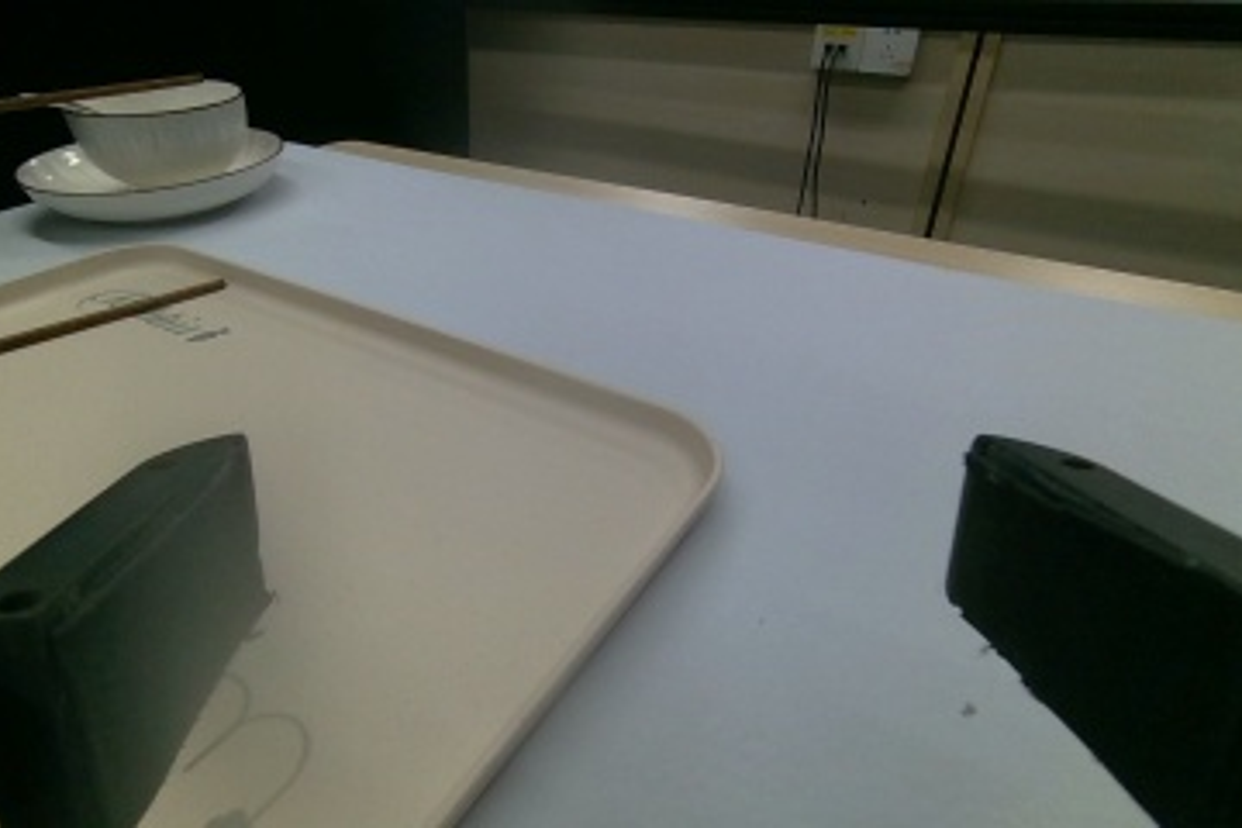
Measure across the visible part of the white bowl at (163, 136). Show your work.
Real size ≈ 10.3 cm
Edges: (83, 148), (246, 123)
Size in pixels = √((246 − 83)² + (148 − 123)²) = 165 px
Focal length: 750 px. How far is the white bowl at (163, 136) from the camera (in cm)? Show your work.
Depth = focal length × real size / size in pixels = 750 × 10.3 / 165 = 46.8 cm
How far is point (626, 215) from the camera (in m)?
0.487
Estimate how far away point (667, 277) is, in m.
0.404
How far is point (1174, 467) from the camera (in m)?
0.261
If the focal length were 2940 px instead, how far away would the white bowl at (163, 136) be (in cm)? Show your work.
Depth = focal length × real size / size in pixels = 2940 × 10.3 / 165 = 183.5 cm
